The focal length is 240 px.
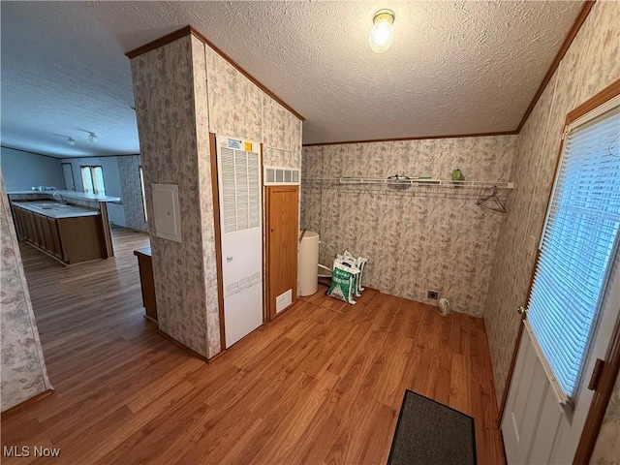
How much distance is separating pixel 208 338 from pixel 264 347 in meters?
0.55

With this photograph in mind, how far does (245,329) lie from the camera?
246cm

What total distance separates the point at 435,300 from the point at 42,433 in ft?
12.3

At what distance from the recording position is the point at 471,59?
1644 millimetres

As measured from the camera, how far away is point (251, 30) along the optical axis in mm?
1561

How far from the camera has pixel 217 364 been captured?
211 cm

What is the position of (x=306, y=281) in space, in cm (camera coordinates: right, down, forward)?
(-5, 68, 338)

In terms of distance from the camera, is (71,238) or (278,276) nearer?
(278,276)

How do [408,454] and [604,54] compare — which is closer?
[604,54]

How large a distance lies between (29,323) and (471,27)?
10.9 ft

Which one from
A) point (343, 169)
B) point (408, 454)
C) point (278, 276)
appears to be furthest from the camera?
point (343, 169)

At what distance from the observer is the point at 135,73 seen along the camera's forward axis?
194cm

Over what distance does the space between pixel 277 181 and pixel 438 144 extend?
2001 millimetres

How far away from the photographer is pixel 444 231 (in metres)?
3.05

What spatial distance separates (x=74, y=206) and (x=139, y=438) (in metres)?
5.53

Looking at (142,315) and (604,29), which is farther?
(142,315)

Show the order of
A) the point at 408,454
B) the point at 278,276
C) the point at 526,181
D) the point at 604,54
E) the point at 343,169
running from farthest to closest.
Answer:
the point at 343,169 > the point at 278,276 > the point at 526,181 > the point at 408,454 > the point at 604,54

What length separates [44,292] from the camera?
10.7 ft

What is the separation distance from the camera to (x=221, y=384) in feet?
6.30

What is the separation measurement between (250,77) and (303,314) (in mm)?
2526

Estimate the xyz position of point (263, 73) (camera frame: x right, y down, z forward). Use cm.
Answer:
(-39, -133, 203)

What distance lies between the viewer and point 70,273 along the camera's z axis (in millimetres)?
3895

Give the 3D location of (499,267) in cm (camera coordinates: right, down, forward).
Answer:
(193, 36, 249)
